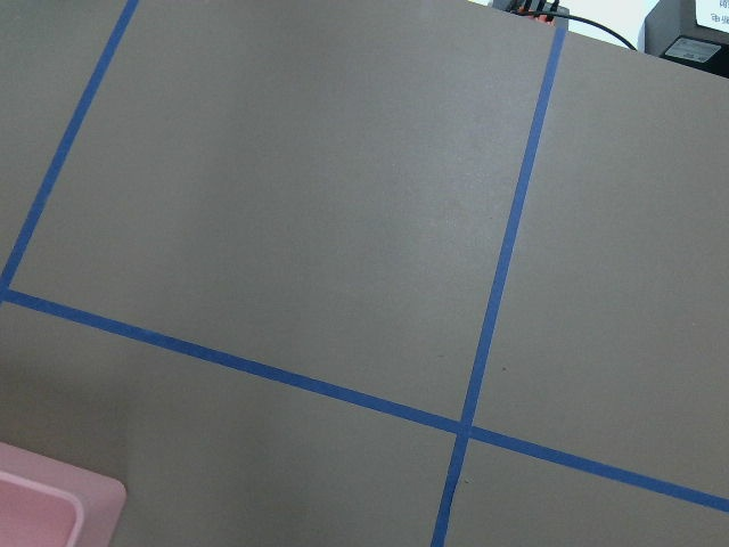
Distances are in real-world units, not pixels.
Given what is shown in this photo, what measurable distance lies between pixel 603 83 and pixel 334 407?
0.396m

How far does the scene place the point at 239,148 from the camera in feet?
1.527

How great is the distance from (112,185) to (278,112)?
0.157 m

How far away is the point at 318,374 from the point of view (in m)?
0.427

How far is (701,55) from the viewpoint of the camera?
615mm

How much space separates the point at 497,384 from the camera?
0.435m

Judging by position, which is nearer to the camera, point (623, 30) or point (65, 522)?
point (65, 522)

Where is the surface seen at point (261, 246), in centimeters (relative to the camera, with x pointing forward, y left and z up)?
(44.7, 8.8, 2.1)

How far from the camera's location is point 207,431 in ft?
1.347

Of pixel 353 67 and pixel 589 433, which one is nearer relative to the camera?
pixel 589 433

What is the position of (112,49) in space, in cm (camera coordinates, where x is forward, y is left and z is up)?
(47.8, 23.0, 20.3)

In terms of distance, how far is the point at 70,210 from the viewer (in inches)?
17.39

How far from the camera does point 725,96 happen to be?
0.514 m

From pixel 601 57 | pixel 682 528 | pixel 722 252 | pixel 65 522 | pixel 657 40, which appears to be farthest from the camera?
pixel 657 40

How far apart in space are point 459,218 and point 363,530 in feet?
0.878

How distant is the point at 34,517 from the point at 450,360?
1.100ft

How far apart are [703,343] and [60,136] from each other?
58.7cm

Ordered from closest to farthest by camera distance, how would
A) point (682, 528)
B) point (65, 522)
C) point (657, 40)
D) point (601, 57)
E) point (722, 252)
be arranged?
point (65, 522) < point (682, 528) < point (722, 252) < point (601, 57) < point (657, 40)

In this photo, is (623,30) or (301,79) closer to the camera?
(301,79)

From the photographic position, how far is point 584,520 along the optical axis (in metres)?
0.415

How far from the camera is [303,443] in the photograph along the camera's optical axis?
414 millimetres

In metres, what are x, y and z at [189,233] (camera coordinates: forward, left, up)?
(0.445, 0.148, 0.033)

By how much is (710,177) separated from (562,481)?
31.5cm
